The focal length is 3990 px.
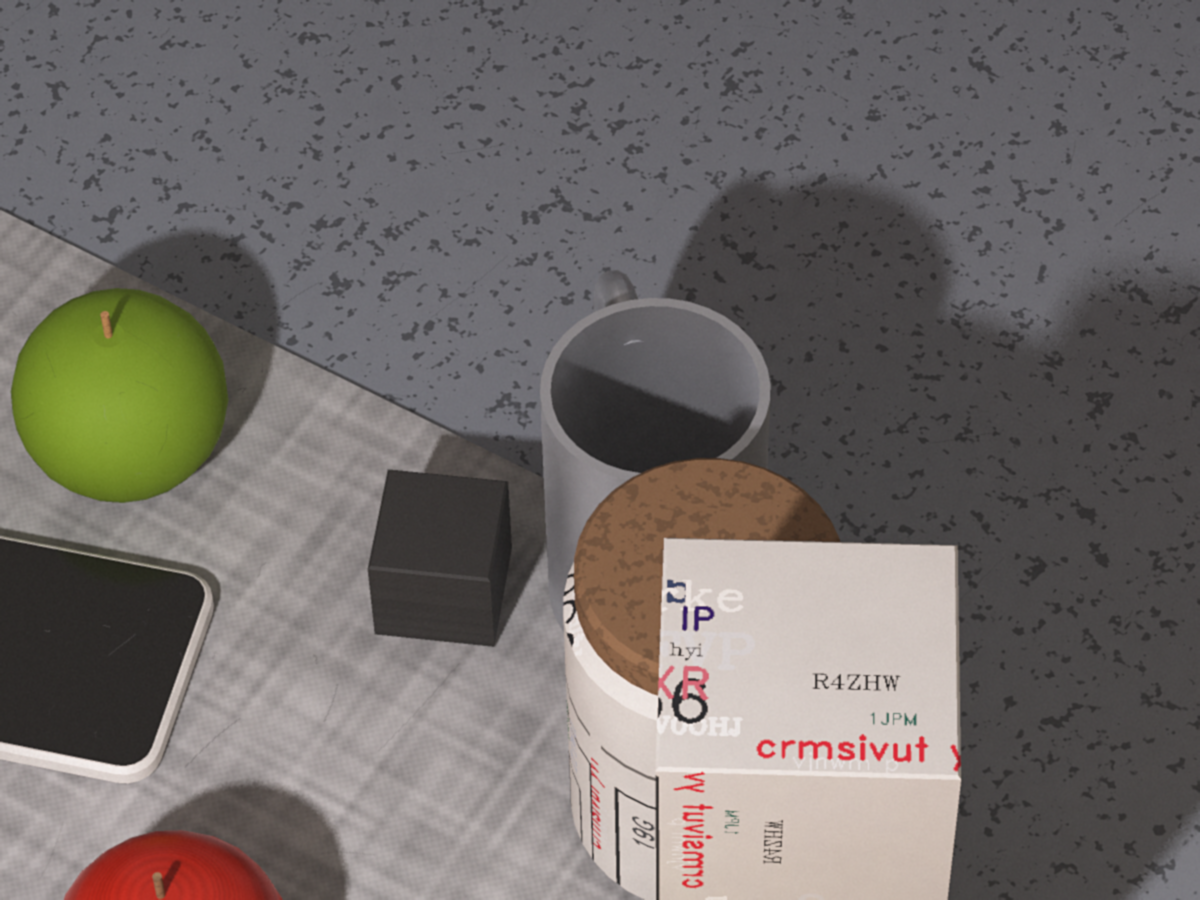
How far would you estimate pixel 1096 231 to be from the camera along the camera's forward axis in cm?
130.9

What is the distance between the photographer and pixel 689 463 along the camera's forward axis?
1098 mm

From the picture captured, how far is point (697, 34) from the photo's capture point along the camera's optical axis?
136.2 centimetres

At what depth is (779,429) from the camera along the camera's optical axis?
4.146 ft

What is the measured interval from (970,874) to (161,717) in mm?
244

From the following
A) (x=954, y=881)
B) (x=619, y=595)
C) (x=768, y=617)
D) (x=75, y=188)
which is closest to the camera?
(x=768, y=617)

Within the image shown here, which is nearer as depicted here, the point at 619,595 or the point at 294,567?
the point at 619,595

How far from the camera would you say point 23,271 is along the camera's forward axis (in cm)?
130.3

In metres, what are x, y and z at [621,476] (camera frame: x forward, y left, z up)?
(1.127, -0.006, -0.007)

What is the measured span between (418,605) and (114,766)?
10.2cm

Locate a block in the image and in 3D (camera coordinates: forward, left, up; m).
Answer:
(440,557), at (1.189, 0.048, -0.032)

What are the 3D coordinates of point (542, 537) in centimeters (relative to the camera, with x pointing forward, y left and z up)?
(123.8, 1.8, -2.7)

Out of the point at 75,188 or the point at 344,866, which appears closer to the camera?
the point at 344,866

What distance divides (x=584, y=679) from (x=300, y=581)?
16.9 centimetres

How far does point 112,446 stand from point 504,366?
0.141 metres

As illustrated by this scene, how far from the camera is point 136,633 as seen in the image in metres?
1.209

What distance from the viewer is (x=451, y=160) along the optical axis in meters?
1.331

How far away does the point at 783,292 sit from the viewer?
1296mm
